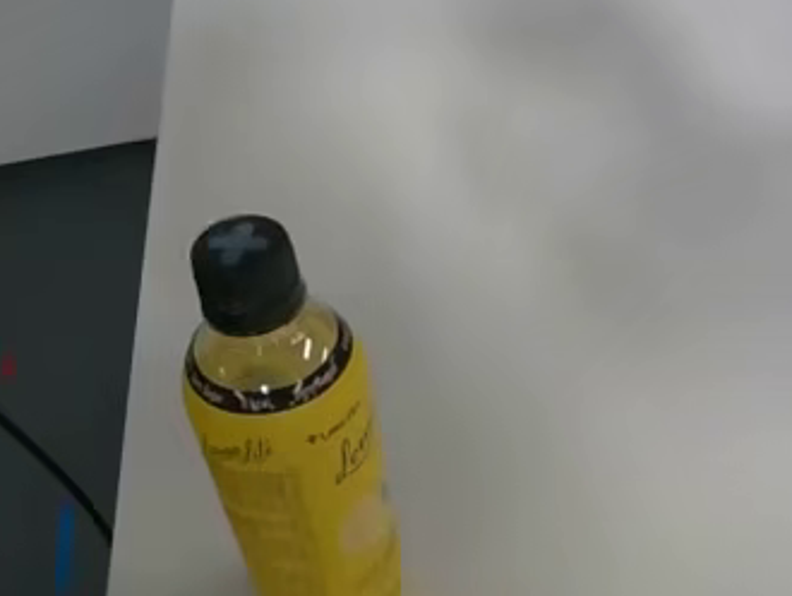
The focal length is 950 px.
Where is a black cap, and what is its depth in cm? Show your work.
Pixel: (241, 277)
Edges: (233, 217), (262, 333)
Apparent size = sqrt((262 - 233)**2 + (333 - 217)**2) = 120 px
Actual size ~ 3.5 cm
Depth = focal length * actual size / apparent size = 950 * 3.5 / 120 = 27.7 cm
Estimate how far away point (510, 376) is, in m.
0.502
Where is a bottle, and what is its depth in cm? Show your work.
Pixel: (279, 404)
Edges: (202, 453), (375, 421)
Apparent size = sqrt((375 - 202)**2 + (453 - 421)**2) = 176 px
Actual size ~ 5.8 cm
Depth = focal length * actual size / apparent size = 950 * 5.8 / 176 = 31.3 cm
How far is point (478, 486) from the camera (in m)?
0.457
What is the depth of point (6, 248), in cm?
182.7
